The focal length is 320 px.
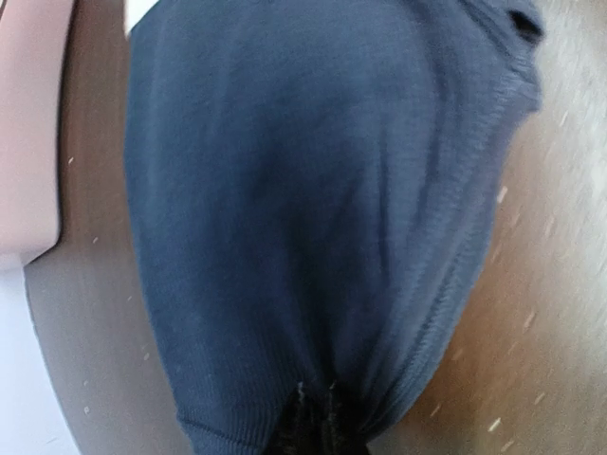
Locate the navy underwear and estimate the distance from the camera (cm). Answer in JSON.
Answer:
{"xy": [313, 218], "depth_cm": 9.4}

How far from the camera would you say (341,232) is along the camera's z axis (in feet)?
0.294

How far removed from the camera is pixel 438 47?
2.75 inches

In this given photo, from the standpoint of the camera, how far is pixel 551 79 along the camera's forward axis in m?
0.061

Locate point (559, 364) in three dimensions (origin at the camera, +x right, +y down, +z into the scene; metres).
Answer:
(0.068, 0.035, 0.065)

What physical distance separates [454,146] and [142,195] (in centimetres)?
13.2

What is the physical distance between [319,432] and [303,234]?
56 mm

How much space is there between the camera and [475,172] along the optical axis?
72mm

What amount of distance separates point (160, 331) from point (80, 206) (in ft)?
0.406

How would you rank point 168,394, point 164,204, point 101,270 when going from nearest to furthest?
1. point 164,204
2. point 168,394
3. point 101,270

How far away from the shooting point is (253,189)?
0.339 feet

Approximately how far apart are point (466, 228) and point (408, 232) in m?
0.015

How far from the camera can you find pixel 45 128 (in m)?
0.193

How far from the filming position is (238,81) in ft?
0.329

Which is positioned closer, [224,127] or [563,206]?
[563,206]

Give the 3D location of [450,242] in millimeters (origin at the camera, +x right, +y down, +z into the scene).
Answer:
(35, 1, 76)

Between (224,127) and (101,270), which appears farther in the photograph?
(101,270)

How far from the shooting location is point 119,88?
0.500 ft
